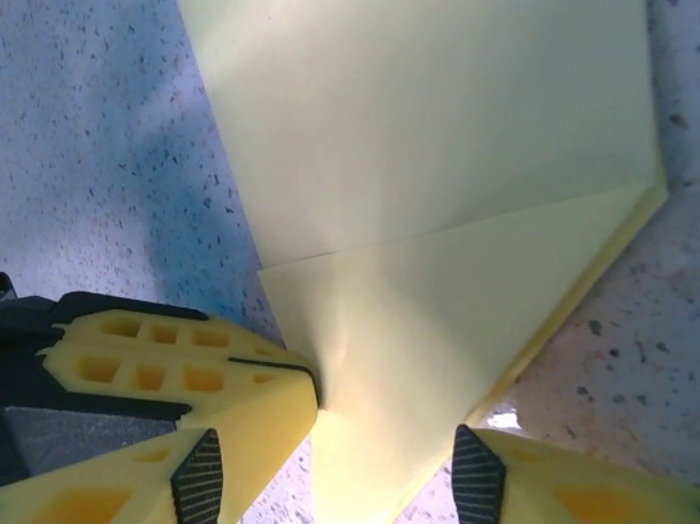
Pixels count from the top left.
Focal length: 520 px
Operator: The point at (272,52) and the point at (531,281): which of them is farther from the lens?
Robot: The point at (272,52)
